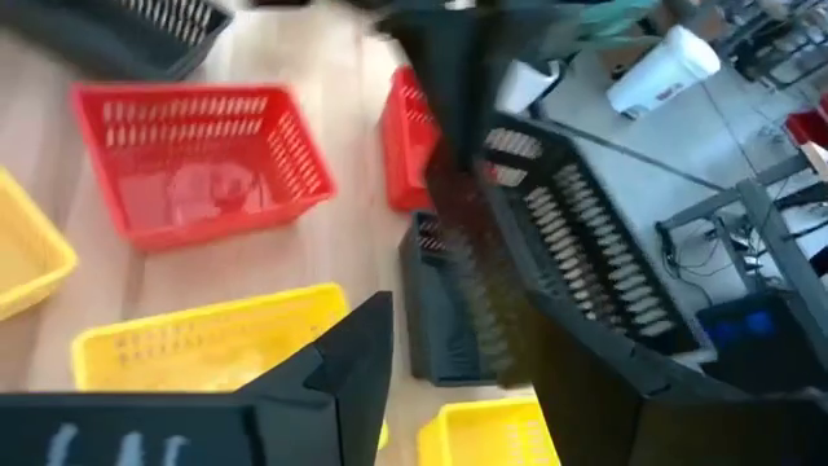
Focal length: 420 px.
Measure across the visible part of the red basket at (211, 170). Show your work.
Physical span ≈ 14.9 cm
Opposite edges: (96, 173), (304, 127)
Apparent span = √((304 - 96)² + (173 - 127)²) = 213 px
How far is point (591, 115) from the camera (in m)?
2.751
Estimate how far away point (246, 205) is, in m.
0.347
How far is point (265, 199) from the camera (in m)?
0.358
